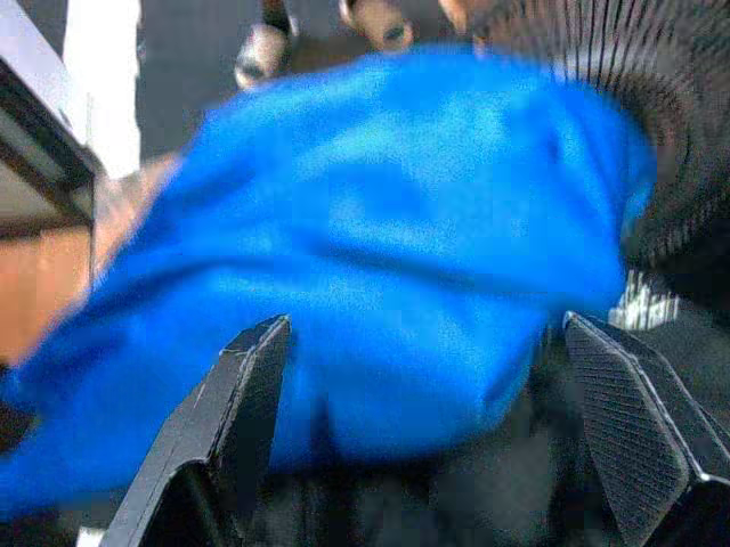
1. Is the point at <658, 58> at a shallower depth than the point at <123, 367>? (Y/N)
N
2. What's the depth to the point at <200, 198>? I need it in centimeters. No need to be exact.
About 18 cm
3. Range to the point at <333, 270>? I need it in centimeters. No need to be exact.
About 13 cm
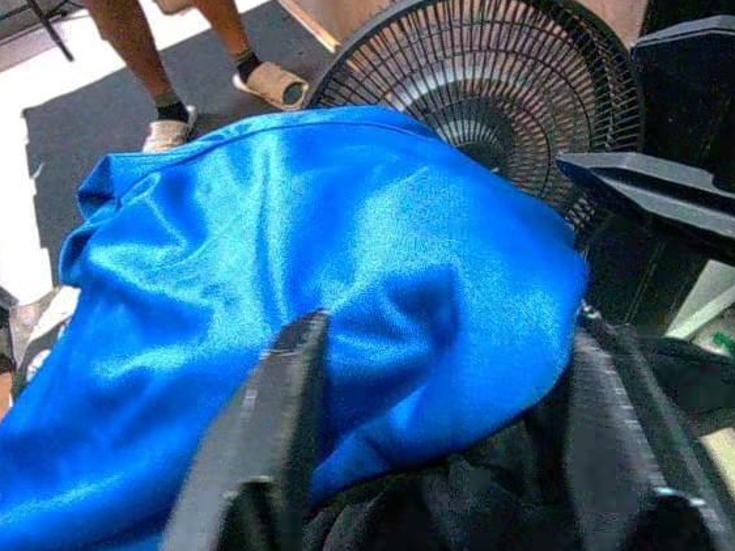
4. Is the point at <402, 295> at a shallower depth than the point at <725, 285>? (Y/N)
Y
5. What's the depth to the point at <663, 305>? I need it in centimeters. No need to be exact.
About 71 cm
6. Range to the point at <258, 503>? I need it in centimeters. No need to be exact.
About 7 cm
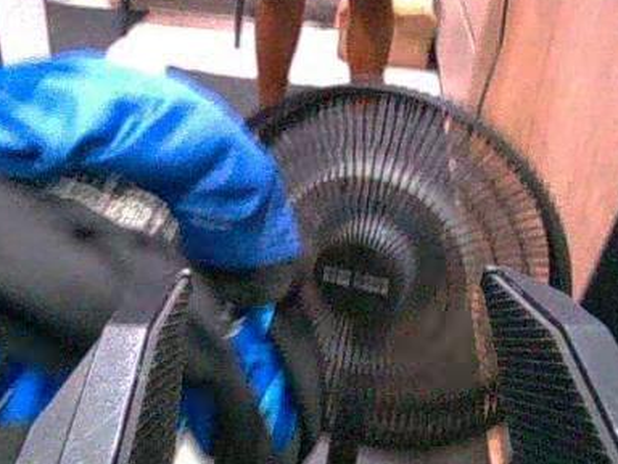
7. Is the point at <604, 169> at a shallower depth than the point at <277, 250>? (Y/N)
N
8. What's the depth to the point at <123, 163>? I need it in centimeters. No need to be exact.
About 30 cm
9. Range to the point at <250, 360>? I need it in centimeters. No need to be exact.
About 35 cm
